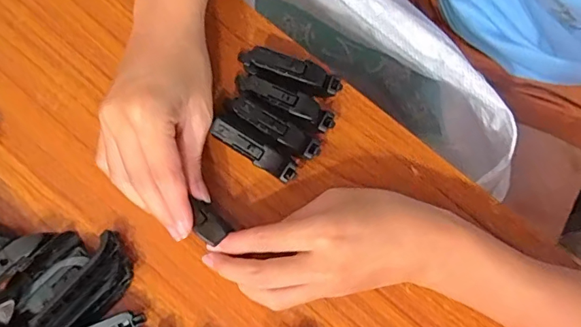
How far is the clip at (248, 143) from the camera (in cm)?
31.8
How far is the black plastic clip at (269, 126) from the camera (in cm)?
31.8
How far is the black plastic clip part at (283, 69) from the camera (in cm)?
32.9
